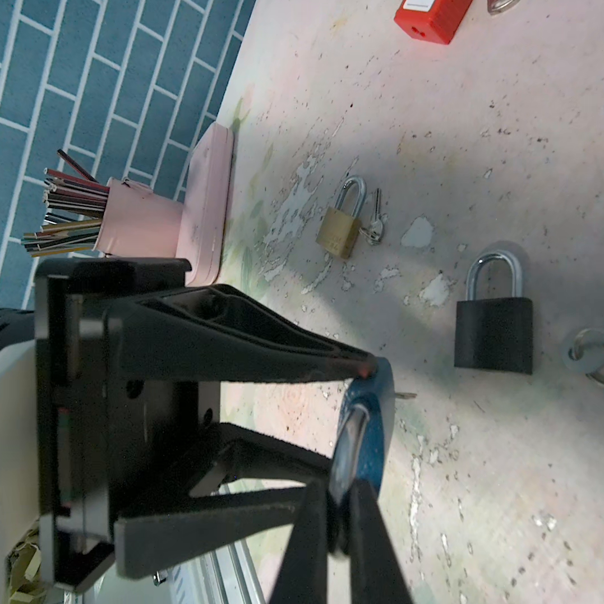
<question>From the camera's viewpoint, would 'go right of the black padlock at [494, 332]' be a good hint for finding the brass padlock at [340, 229]?</question>
<answer>No.</answer>
<question>Which side of the photo, top or bottom, should a crop start from so that the black padlock at [494, 332] disappears before the brass padlock at [340, 229]?</question>
<answer>Bottom.</answer>
<question>Would it be wrong to deny that the black padlock at [494, 332] is to the right of the brass padlock at [340, 229], from the camera's perspective?</question>
<answer>Yes.</answer>
